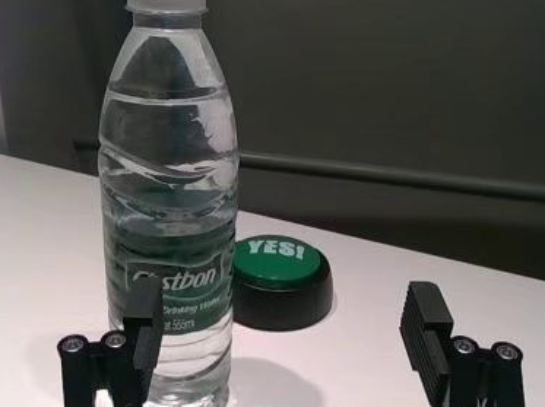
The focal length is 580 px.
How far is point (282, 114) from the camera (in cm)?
97.9
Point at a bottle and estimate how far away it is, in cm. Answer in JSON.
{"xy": [170, 153], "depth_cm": 23.6}
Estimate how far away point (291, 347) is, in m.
0.376
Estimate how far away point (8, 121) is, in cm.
68.5
